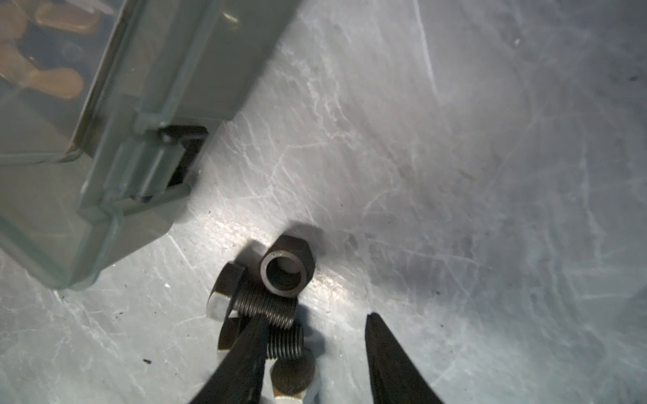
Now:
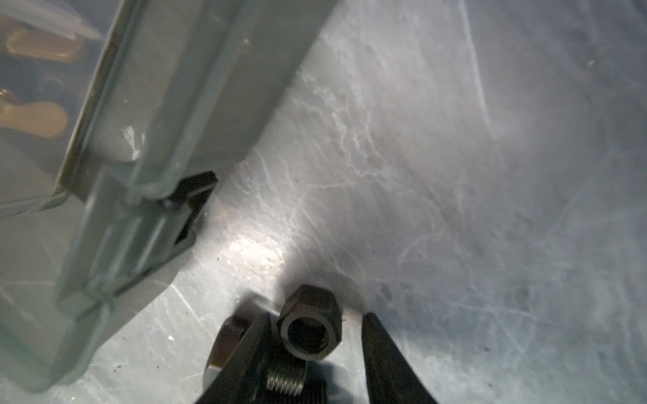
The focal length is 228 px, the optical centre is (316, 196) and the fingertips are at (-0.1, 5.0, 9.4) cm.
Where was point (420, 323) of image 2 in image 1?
[381, 269]
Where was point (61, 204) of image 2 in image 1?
[75, 160]
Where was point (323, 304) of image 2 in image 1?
[296, 246]
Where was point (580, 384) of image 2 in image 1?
[517, 324]
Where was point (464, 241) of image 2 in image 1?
[417, 195]
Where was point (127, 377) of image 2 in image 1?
[128, 323]
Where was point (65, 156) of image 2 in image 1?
[80, 117]
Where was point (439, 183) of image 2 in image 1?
[396, 144]
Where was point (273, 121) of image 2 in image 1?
[257, 89]
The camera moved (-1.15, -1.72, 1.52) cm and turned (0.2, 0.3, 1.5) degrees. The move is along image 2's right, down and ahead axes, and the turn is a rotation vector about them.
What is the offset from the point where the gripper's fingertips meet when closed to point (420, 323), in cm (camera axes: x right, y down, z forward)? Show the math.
Match in image 1: (381, 269)
Lens distortion: small
Without the rotation = (381, 269) rotated by (-0.2, -0.3, -1.5) degrees = (382, 268)
Shift in y = 268 - 323 = -55 px
Pixels from centre = 268 - 196 = 72 px
Depth = (focal length * move down - pixels from centre * move ahead) / shift = (228 * (-1.72) - 72 * 1.52) / (-55) = (-392.16 - 109.44) / (-55) = -501.6 / (-55) = 9.1 cm
Right of the camera ~ 4.2 cm
Down from the camera ~ 4.8 cm
Offset = (right, down, depth) - fingertips = (4.2, 4.8, 9.1) - (-0.1, 5.0, 9.4) = (4.3, -0.2, -0.3) cm
Between the fingers? maybe
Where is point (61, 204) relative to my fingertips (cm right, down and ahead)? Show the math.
Match in image 1: (75, 160)
Lens distortion: small
Without the rotation = (75, 160) rotated by (-0.2, -0.3, -1.5) degrees = (72, 167)
Shift in y = 167 - 204 = -37 px
Pixels from centre = 167 - 196 = -29 px
Depth = (focal length * move down - pixels from centre * move ahead) / shift = (228 * (-1.72) - (-29) * 1.52) / (-37) = (-392.16 - (-44.08)) / (-37) = -348.08 / (-37) = 9.4 cm
Right of the camera = (x - centre x) * depth / focal length = (61 - 316) * 9.4 / 228 = -10.5 cm
Down from the camera = (y - centre y) * depth / focal length = (204 - 196) * 9.4 / 228 = 0.3 cm
Offset = (right, down, depth) - fingertips = (-10.5, 0.3, 9.4) - (-0.1, 5.0, 9.4) = (-10.4, -4.7, 0.0) cm
Between the fingers? no
